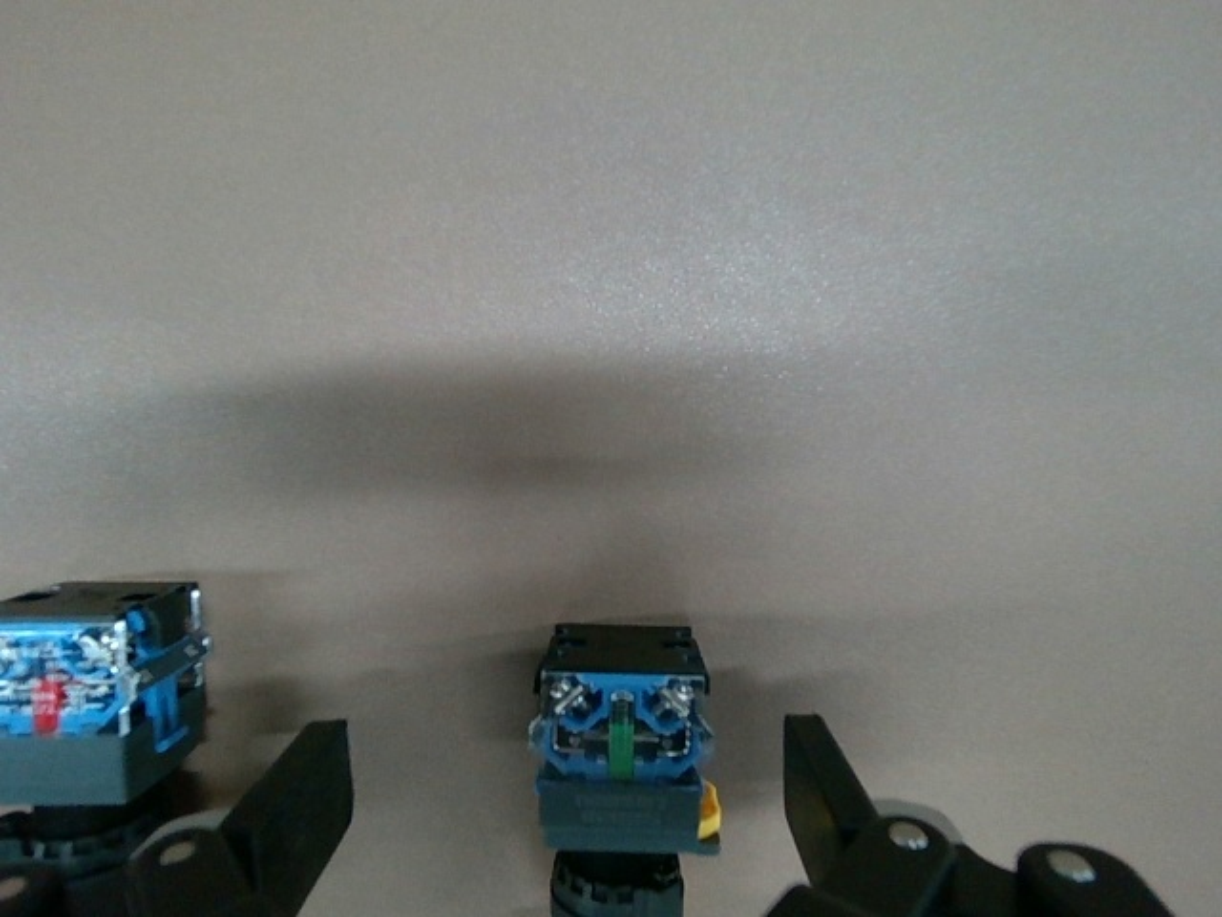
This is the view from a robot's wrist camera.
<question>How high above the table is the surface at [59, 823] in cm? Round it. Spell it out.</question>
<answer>two centimetres</answer>
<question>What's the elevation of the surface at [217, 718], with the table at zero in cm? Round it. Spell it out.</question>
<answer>zero centimetres</answer>
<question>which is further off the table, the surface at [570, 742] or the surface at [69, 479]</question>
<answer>the surface at [570, 742]</answer>
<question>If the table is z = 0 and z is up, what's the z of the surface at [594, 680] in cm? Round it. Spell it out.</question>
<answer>two centimetres</answer>
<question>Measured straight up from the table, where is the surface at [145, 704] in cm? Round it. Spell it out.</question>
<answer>two centimetres</answer>
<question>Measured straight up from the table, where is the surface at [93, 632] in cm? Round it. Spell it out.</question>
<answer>two centimetres</answer>
